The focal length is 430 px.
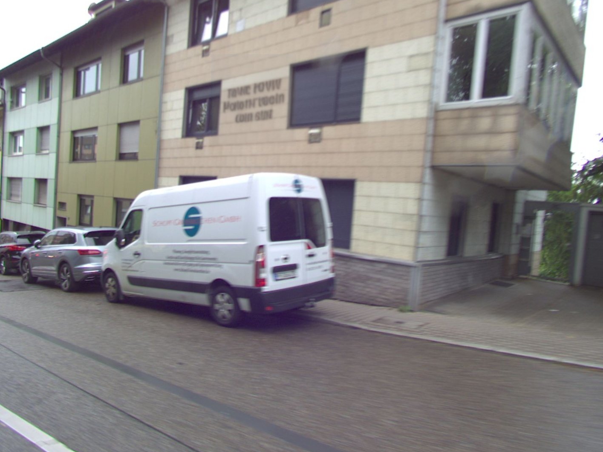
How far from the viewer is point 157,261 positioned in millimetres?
7866

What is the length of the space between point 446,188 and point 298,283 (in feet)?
13.5

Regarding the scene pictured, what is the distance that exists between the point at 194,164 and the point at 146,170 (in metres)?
2.72

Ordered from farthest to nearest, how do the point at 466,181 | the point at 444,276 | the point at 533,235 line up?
the point at 533,235 → the point at 466,181 → the point at 444,276

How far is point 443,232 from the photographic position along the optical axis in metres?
9.07

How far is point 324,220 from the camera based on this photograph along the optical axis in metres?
7.55

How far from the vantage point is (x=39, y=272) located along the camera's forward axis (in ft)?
38.3

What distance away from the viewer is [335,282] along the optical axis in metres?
7.79

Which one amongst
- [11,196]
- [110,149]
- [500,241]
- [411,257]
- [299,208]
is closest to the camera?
[299,208]

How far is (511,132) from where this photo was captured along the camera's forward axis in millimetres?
7539

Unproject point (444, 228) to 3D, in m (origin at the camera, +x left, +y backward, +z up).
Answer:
(-2.97, -9.17, -0.04)

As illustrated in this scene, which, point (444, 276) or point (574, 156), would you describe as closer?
point (444, 276)

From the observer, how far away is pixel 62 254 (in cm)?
1072

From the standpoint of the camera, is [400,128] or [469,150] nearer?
[469,150]

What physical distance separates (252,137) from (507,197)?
298 inches

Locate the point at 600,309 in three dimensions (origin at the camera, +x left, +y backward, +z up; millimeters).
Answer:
(-6358, -9677, -1730)

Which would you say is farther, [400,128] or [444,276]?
[444,276]

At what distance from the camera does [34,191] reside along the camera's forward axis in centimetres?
2123

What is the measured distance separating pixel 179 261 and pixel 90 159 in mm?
12712

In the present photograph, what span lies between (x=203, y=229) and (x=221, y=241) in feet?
1.64

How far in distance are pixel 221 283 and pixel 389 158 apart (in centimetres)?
412

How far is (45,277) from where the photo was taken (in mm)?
11534

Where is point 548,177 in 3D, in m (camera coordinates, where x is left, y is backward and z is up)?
(-5.13, -9.34, 1.00)
